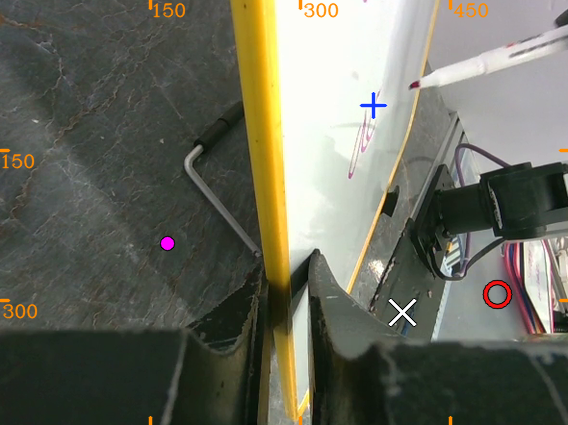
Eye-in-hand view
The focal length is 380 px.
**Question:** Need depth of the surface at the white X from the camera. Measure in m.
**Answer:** ~0.395 metres

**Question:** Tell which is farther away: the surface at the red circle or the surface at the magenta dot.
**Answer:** the surface at the red circle

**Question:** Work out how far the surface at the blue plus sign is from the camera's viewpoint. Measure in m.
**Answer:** ~0.181 metres

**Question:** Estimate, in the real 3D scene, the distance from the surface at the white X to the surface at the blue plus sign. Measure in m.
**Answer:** ~0.280 metres

